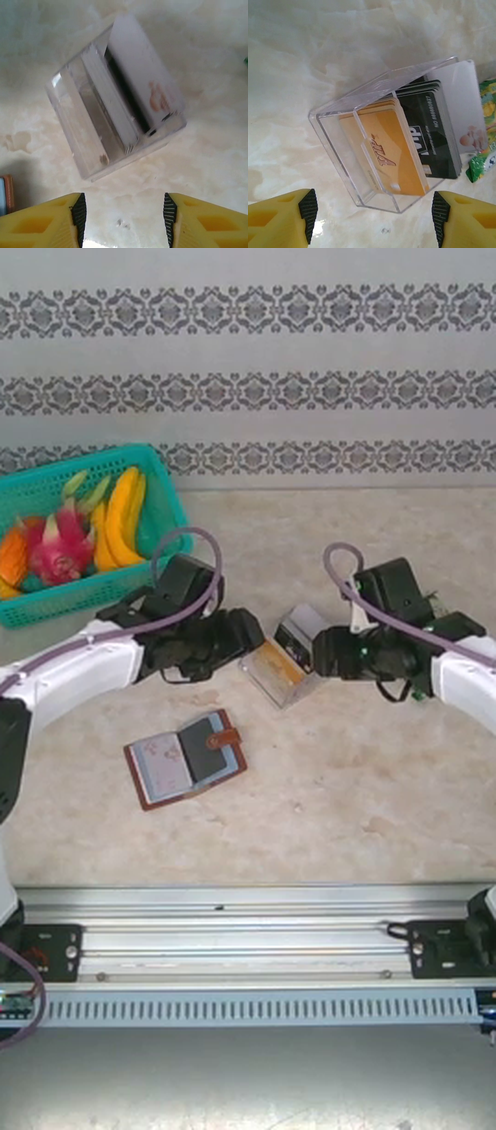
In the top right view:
**How far is it, along the gripper's heading, from the fingertips to the orange-yellow card at (389, 155)?**
roughly 7.0 centimeters

**Move the end effector until it points at the whitish card at (464, 108) — how far in each direction, sideways and vertical?**
7.8 centimeters to the right and 0.8 centimeters up

**What forward distance along the tool axis separates the fingertips from the whitish card at (464, 108)?**
roughly 9.6 centimeters

**Check whether the dark card at (433, 136) sits less than 11 centimeters away from the jaw tips. (yes/no)**
yes

**Gripper pointing at the orange-yellow card at (389, 155) with under 1 centimeter of offset from its axis? (yes/no)**
no

